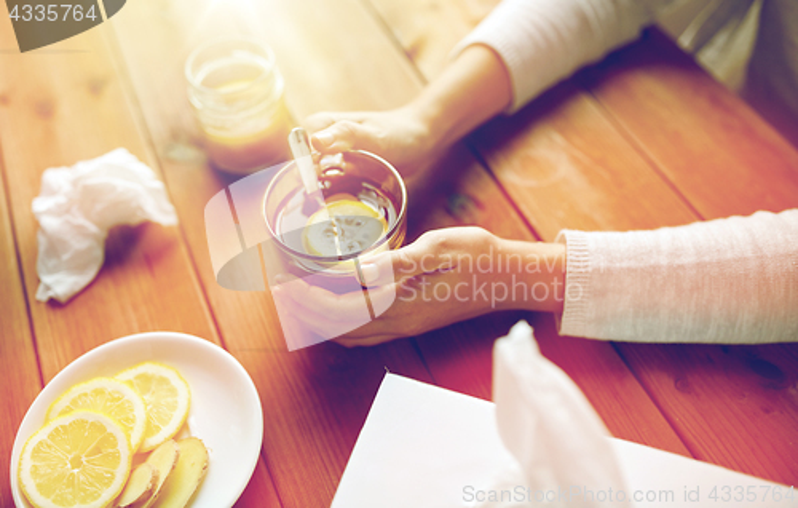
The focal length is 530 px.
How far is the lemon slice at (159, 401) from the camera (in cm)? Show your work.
Endpoints: (143, 362), (169, 439)
Physical size ≈ 6.9 cm
Apparent size = sqrt((169 - 143)^2 + (439 - 362)^2) = 81 px
Distance from the camera = focal length * physical size / apparent size = 530 * 6.9 / 81 = 45.1 cm
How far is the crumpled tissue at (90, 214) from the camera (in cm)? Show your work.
Endpoints: (35, 297), (170, 202)
Physical size ≈ 17.6 cm
Apparent size = sqrt((170 - 35)^2 + (297 - 202)^2) = 165 px
Distance from the camera = focal length * physical size / apparent size = 530 * 17.6 / 165 = 56.5 cm
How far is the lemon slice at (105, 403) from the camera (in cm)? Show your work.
Endpoints: (51, 404), (143, 437)
Physical size ≈ 8.1 cm
Apparent size = sqrt((143 - 51)^2 + (437 - 404)^2) = 98 px
Distance from the camera = focal length * physical size / apparent size = 530 * 8.1 / 98 = 43.8 cm
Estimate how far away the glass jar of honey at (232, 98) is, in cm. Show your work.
Endpoints: (219, 39), (261, 169)
Physical size ≈ 15.3 cm
Apparent size = sqrt((261 - 219)^2 + (169 - 39)^2) = 137 px
Distance from the camera = focal length * physical size / apparent size = 530 * 15.3 / 137 = 59.2 cm
